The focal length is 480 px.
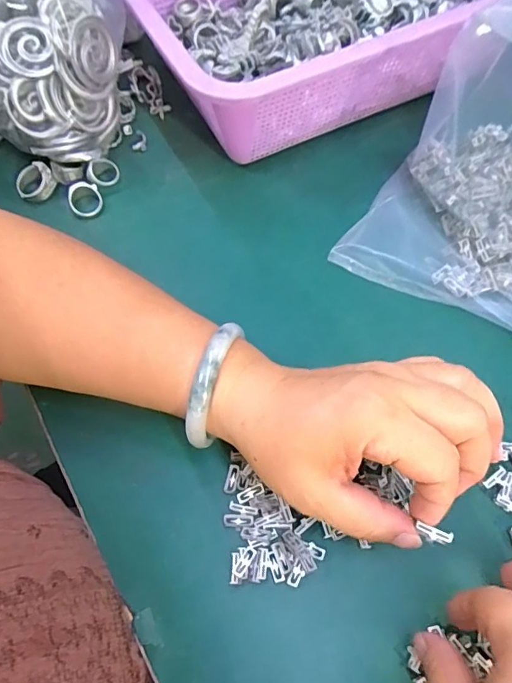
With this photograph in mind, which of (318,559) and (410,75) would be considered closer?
(318,559)

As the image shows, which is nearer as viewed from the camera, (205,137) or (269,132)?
(269,132)

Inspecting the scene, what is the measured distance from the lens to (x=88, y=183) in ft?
1.213

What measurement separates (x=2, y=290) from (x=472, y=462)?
0.241 m

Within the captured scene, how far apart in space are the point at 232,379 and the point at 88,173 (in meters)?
0.225

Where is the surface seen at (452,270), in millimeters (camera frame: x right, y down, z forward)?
(133, -44, 341)

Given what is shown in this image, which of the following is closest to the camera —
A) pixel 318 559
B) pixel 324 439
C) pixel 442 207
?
pixel 324 439

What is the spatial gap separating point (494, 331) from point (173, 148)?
27.7 cm

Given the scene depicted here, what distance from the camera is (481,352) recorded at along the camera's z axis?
0.315 meters

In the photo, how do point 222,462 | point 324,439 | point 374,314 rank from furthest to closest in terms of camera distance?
point 374,314
point 222,462
point 324,439

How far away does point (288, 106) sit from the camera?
13.40 inches

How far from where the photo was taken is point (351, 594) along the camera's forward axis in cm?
23.8

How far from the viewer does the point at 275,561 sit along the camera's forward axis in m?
0.241

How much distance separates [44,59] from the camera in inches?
13.28

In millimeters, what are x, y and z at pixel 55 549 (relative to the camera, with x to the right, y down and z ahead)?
(-95, 100, 212)

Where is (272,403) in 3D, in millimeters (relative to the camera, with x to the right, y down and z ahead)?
(7, 30, 215)

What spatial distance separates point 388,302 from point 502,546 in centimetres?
16.7

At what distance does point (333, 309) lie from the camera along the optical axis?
33.6 cm

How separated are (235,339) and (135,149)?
8.86 inches

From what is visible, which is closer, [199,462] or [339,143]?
[199,462]

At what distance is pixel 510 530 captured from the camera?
0.254 metres

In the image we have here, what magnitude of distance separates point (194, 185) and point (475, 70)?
209 millimetres

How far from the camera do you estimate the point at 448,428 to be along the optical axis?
0.657ft
